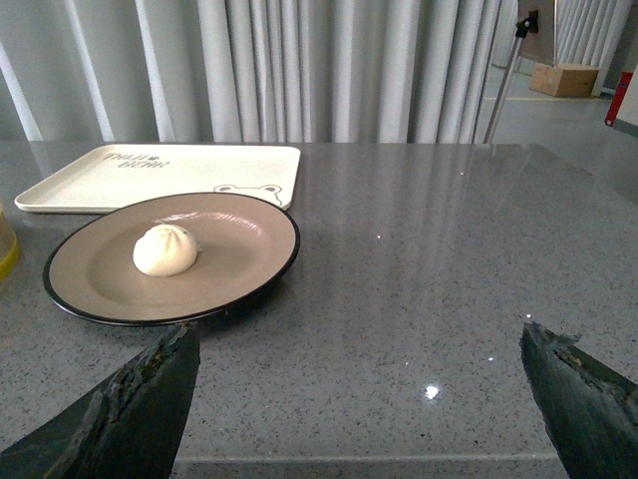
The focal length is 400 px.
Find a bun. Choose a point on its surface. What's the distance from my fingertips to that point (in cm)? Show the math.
Where the fingertips would meet: at (350, 333), depth: about 10.0 cm
Bun: at (166, 250), depth: about 35.9 cm
Forward = object depth - fingertip depth = 35.9 - 10.0 = 25.9 cm
Right of the fingertips: about -14.6 cm
Down from the fingertips: about -1.7 cm
Distance = sqrt(forward^2 + right^2 + down^2) = sqrt(25.9^2 + (-14.6)^2 + (-1.7)^2) = 29.8 cm
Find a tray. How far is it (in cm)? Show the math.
Position in the image: (160, 170)
Opposite edges: (46, 178), (295, 178)
Size in the image = 295 - 46 = 249 px
True size: about 37.9 cm
Distance = focal length * true size / size in the image = 400 * 37.9 / 249 = 60.9 cm
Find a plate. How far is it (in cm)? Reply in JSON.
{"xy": [240, 250], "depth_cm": 40.7}
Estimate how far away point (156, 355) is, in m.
0.083
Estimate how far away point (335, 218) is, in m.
0.523
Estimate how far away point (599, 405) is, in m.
0.074
